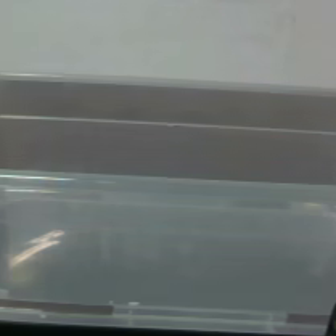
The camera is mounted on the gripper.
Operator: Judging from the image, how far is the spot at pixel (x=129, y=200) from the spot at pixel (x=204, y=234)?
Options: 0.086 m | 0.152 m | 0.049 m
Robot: 0.049 m
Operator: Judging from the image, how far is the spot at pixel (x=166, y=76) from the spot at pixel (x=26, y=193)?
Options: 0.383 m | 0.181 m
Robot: 0.383 m
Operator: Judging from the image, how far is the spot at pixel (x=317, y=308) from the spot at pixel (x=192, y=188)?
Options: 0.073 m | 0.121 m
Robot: 0.121 m
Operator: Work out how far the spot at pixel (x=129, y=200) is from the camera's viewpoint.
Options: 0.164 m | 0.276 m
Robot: 0.276 m
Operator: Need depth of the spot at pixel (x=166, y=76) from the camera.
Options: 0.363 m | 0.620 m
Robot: 0.620 m
